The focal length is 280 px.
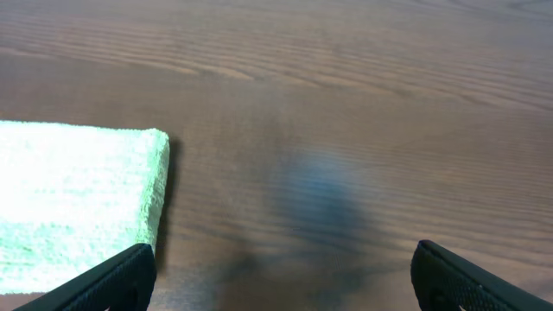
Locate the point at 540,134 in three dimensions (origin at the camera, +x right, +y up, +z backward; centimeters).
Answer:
(27.8, 2.3, -29.5)

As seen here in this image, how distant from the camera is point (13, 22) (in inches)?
13.13

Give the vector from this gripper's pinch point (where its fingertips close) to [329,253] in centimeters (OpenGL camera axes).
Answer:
(3.9, -3.9, -11.5)

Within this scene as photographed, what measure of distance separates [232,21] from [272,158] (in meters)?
0.221

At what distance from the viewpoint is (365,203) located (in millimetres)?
236

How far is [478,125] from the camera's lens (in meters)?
0.295

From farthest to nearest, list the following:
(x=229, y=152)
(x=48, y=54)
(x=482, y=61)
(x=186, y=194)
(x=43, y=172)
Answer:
(x=482, y=61) > (x=48, y=54) > (x=229, y=152) > (x=186, y=194) > (x=43, y=172)

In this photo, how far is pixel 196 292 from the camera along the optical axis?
18.9 centimetres

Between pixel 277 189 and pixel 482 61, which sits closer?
pixel 277 189

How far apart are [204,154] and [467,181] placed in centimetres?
24.0

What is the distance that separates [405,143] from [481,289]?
229 mm

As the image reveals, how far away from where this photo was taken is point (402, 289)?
0.200m

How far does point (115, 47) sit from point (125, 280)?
1.070ft

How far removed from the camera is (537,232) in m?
0.232

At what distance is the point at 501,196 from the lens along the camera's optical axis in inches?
9.79

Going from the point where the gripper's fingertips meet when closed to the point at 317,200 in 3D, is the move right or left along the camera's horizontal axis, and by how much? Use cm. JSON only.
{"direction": "right", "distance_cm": 3.3}

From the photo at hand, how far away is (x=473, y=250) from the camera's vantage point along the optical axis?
220 millimetres

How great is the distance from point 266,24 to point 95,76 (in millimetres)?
213

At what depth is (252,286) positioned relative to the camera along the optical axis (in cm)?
19.4

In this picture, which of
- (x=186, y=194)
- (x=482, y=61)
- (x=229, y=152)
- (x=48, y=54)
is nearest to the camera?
(x=186, y=194)

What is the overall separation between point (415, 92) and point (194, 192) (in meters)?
0.260

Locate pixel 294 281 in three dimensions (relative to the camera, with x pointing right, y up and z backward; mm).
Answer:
(11, -88, -198)

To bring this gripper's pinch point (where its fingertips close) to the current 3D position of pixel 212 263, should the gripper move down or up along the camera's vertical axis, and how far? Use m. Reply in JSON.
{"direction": "down", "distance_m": 0.043}

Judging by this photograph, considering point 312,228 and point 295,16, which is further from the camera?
point 295,16

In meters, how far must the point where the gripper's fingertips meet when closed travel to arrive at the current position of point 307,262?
0.121

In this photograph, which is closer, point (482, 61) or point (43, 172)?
point (43, 172)

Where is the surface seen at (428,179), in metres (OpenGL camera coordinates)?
(0.136, -0.021, -0.254)
